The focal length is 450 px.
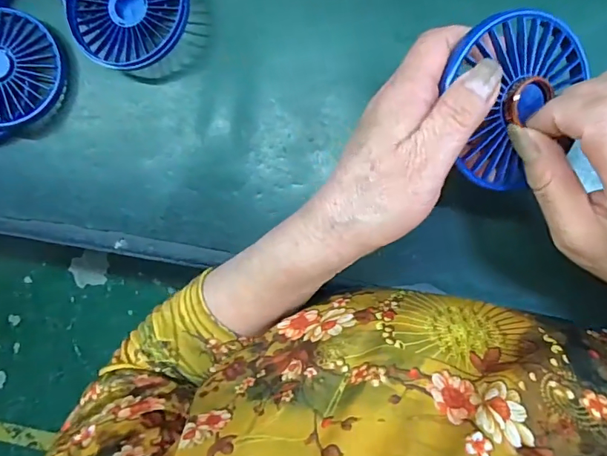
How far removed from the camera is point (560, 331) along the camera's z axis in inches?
9.35

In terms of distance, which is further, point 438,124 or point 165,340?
point 165,340

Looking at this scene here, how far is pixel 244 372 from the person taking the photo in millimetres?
235

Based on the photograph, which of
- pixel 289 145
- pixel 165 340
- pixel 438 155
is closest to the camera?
pixel 438 155

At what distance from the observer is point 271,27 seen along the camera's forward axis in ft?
1.061

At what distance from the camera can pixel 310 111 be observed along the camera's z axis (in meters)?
0.321

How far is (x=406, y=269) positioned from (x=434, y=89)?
13.8 cm

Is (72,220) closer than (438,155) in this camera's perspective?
No

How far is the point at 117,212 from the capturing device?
0.343 m

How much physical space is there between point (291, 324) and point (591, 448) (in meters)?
0.149

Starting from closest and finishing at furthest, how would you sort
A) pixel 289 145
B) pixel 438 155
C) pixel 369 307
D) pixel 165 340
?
pixel 438 155
pixel 369 307
pixel 165 340
pixel 289 145

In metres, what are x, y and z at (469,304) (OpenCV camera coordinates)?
(0.097, 0.045, 0.260)

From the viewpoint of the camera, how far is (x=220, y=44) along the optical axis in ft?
1.096

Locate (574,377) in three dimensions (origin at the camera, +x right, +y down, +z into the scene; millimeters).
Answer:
(128, 70, 209)

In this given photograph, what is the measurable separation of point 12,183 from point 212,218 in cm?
16.5

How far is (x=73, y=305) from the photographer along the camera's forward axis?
1125 millimetres

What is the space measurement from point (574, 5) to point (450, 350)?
0.242m

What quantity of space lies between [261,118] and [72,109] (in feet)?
0.496

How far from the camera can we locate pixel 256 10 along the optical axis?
32.5 centimetres

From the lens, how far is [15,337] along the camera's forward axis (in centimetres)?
114.2

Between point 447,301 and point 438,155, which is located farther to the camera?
point 447,301

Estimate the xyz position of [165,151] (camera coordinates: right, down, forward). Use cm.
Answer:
(-10.2, -5.7, 33.6)

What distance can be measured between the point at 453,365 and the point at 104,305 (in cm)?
105.1
